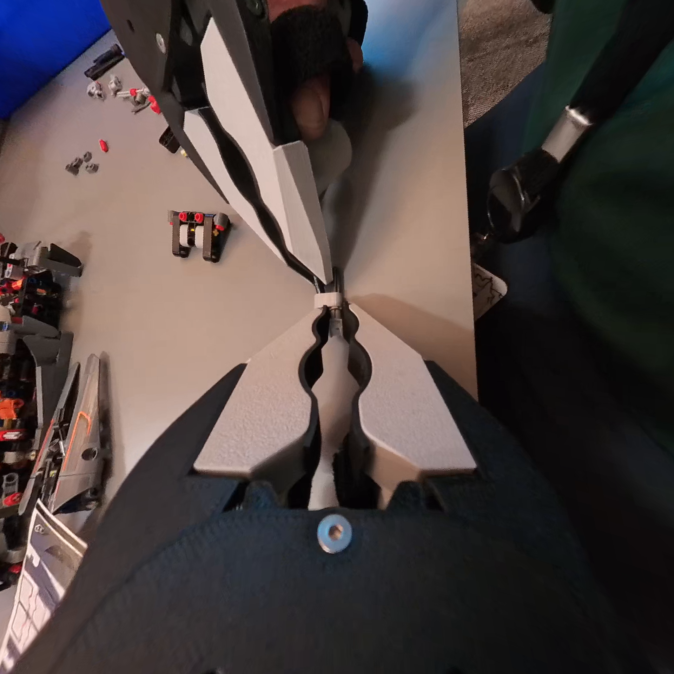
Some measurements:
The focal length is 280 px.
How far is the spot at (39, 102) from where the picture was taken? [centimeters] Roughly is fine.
37 centimeters
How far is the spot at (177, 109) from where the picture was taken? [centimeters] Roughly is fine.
14 centimeters
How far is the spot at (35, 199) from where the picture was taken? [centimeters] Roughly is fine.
32 centimeters
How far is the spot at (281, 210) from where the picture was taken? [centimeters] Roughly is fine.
13 centimeters
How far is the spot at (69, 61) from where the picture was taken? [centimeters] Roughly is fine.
35 centimeters
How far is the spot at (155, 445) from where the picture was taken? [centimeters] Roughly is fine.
7 centimeters
